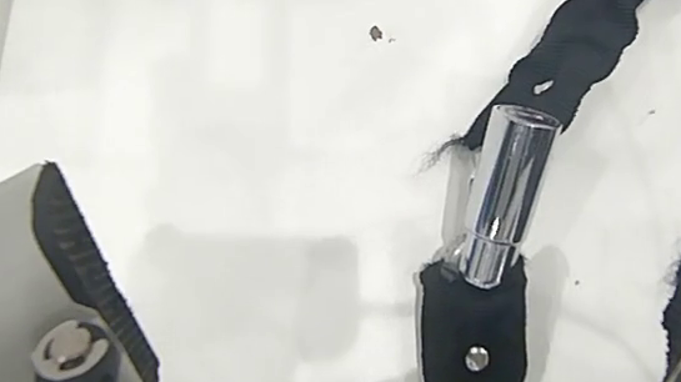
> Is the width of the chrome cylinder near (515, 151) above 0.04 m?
nope
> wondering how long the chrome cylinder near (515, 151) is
0.05 m
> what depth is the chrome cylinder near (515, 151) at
0.16 m
